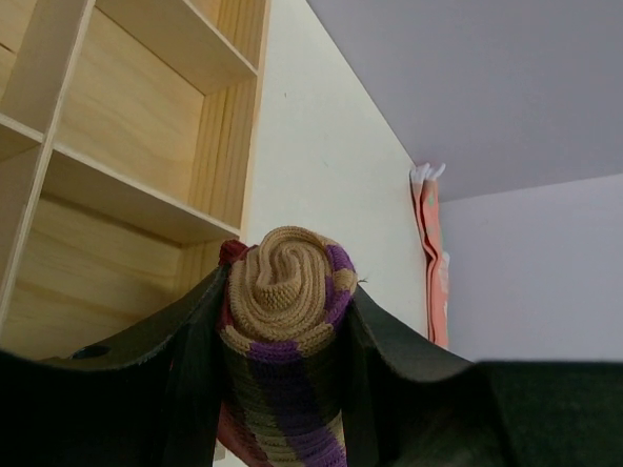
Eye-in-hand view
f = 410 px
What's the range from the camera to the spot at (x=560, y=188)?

84.7 centimetres.

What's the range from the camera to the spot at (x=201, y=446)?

9.4 centimetres.

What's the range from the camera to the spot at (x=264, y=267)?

12.8 centimetres.

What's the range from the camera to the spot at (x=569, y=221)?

81.9 centimetres.

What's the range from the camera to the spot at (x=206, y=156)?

26.3 centimetres.

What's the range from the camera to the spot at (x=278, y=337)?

11.0 centimetres.

